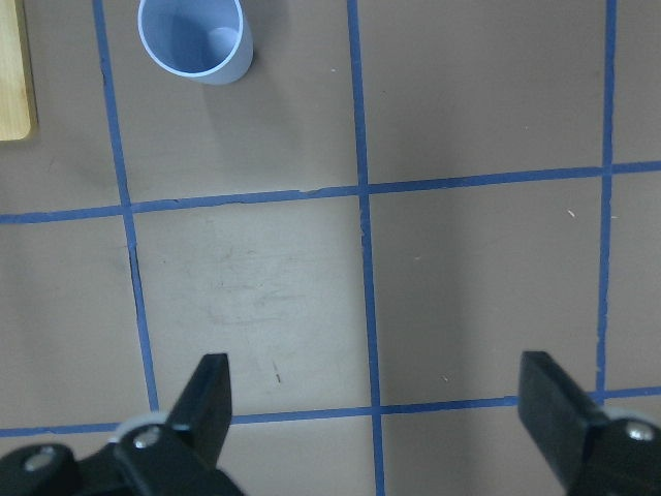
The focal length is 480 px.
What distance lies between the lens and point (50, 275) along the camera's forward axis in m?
0.49

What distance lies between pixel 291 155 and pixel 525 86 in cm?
23.2

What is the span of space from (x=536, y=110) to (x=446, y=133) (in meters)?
0.09

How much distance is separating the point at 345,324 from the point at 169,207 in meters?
0.21

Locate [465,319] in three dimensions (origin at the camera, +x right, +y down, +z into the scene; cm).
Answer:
(13.5, 7.2, 49.0)

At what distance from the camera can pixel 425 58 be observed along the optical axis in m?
0.45

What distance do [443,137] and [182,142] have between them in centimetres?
25.3

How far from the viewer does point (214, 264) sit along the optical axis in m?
0.48

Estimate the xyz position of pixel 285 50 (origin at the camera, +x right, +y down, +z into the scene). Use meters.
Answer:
(-0.045, -0.188, 0.451)

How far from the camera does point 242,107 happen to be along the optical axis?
0.46 metres

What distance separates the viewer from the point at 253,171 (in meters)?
0.47

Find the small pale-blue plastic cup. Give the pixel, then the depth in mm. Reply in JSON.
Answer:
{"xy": [196, 38], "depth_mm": 438}

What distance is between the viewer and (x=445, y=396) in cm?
50.0

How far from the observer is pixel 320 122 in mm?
461

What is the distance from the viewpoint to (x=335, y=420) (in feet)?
1.65
